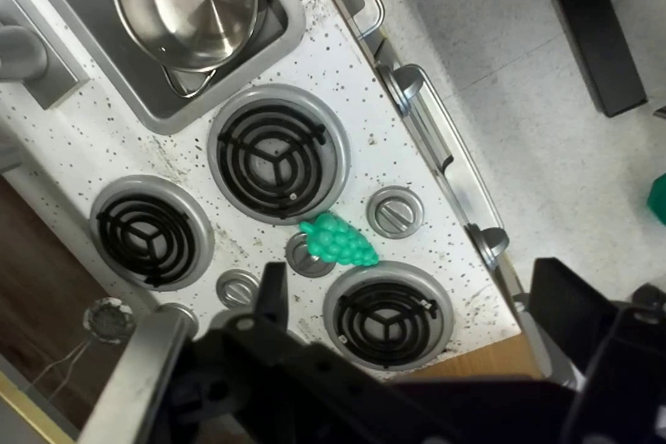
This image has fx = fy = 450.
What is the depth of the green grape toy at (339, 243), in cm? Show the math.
True span ≈ 8.5 cm
Edge pixels: (300, 222), (375, 263)
Apparent span = √((375 - 300)² + (263 - 222)²) = 85 px
Depth = focal length × true span / apparent span = 450 × 8.5 / 85 = 45.0 cm
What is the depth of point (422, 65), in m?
0.95
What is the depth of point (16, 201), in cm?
48.5
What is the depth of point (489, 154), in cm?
100.7
